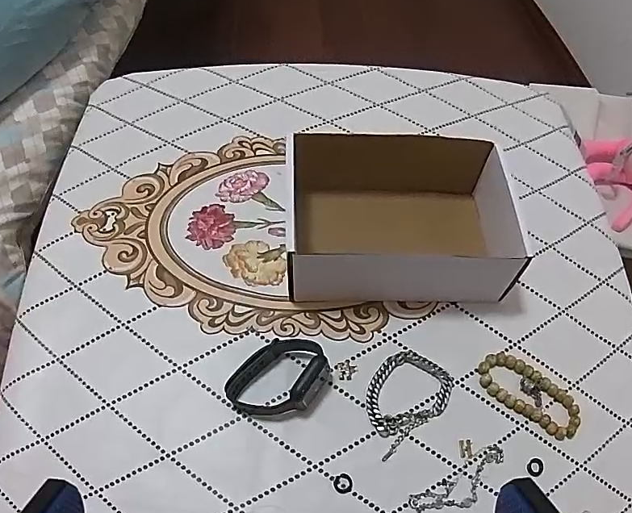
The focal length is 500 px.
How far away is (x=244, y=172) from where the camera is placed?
1.486ft

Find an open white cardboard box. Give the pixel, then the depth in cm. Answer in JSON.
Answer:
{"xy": [511, 209], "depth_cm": 36.2}

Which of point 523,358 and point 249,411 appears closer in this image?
point 249,411

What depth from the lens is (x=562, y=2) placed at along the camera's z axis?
1.234m

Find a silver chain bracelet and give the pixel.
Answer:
[406, 397]

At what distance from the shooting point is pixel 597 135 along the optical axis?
875 millimetres

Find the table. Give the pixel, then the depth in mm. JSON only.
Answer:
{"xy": [140, 434], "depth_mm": 321}

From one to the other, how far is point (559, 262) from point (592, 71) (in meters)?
1.039

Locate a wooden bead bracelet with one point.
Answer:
[529,394]

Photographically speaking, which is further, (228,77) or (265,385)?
(228,77)

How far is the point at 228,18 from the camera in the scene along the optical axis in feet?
4.476

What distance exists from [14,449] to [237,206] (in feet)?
0.908

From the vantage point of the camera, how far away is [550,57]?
4.434ft

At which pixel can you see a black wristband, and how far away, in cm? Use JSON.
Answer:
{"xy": [279, 388], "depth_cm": 34.4}

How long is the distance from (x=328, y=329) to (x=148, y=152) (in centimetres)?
25.6

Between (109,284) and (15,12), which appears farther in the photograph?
(15,12)

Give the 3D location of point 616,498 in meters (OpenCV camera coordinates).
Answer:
(0.241, 0.177, 0.302)

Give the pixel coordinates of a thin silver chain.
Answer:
(466,502)

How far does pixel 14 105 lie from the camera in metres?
0.480

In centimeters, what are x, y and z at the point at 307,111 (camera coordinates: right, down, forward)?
(-0.7, -15.1, 50.1)

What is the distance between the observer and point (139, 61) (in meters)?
1.245

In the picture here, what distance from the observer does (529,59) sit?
1341 mm

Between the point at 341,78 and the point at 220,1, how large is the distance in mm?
1140
